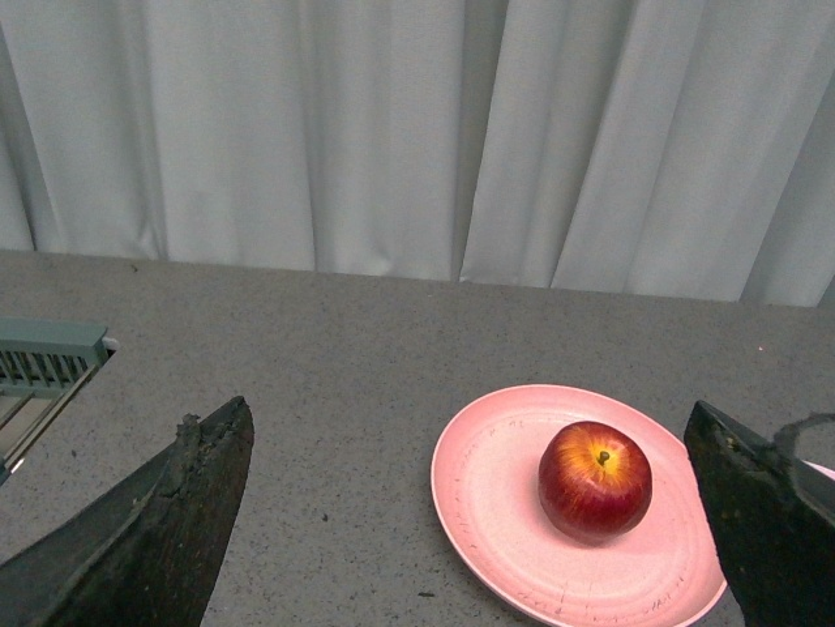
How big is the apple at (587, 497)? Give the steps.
Real size ≈ 8.3 cm
Edge pixels: (569, 534), (620, 431)
Size in the image = √((620 − 569)² + (534 − 431)²) = 115 px
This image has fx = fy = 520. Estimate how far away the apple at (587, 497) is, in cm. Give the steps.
Distance from the camera = focal length × real size / size in the image = 520 × 8.3 / 115 = 37.5 cm
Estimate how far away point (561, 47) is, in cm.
56.6
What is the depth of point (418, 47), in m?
0.566
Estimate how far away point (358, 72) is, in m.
0.586
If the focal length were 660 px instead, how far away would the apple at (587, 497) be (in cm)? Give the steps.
Distance from the camera = focal length × real size / size in the image = 660 × 8.3 / 115 = 47.6 cm
